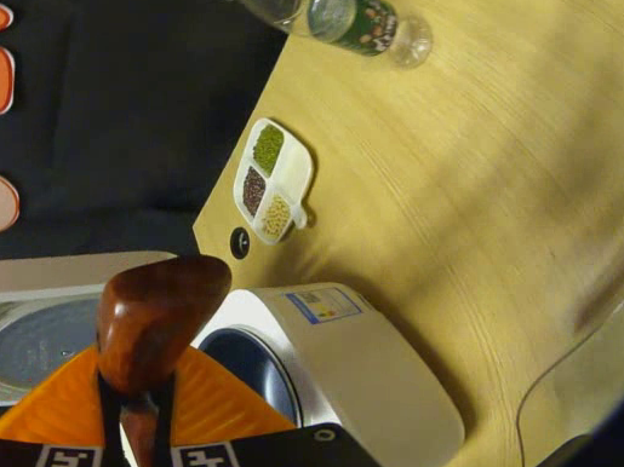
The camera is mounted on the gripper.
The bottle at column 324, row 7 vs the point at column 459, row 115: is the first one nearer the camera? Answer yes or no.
Yes
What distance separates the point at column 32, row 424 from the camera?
0.071 meters
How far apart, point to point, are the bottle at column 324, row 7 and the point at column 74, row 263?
0.287 meters
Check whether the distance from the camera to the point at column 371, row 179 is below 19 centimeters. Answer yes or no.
No
